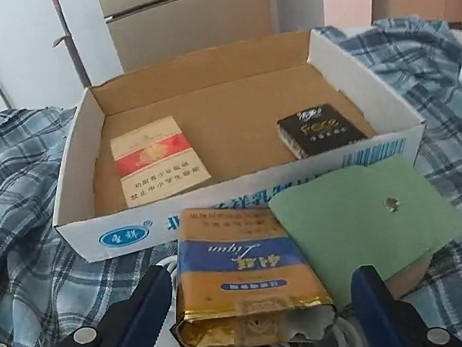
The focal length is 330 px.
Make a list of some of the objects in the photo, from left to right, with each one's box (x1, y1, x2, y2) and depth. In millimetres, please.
- white cardboard box: [54, 32, 424, 262], 222 mm
- black small box: [277, 104, 366, 159], 224 mm

